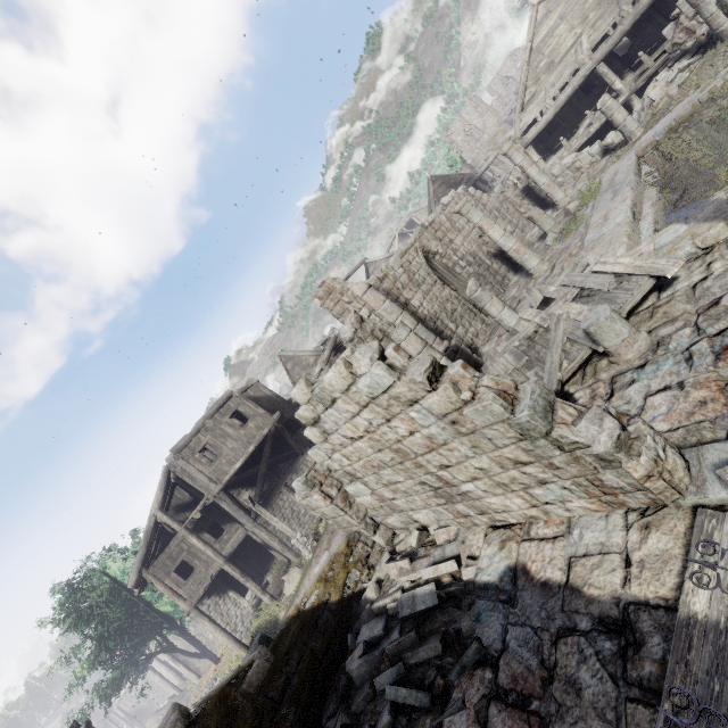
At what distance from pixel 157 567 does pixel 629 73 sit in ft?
117

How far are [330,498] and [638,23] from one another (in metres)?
25.6

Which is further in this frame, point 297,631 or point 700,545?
point 297,631

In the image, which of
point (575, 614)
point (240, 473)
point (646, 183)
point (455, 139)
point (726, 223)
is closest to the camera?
point (575, 614)

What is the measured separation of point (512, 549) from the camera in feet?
18.9

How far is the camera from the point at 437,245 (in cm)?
1571

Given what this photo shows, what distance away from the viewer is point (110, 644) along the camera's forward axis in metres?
24.8

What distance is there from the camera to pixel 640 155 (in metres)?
12.9

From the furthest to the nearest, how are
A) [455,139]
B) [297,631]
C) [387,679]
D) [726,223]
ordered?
1. [455,139]
2. [297,631]
3. [726,223]
4. [387,679]

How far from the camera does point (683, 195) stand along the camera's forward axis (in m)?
9.26

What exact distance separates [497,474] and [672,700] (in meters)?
2.72

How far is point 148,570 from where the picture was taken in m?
19.6

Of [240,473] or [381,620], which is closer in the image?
[381,620]

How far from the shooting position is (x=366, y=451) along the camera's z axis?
6875 mm

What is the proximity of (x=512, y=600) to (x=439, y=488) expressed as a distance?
192 cm

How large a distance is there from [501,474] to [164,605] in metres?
32.5

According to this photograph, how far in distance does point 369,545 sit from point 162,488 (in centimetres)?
1523

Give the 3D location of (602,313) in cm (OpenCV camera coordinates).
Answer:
(419, -89, 640)

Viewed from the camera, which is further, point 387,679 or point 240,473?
point 240,473

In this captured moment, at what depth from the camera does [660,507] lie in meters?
4.27

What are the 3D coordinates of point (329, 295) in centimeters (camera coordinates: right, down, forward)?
(-115, -227, 1203)

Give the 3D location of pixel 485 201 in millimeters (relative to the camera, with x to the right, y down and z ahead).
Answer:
(6412, -8579, 19266)

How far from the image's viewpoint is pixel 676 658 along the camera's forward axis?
320cm
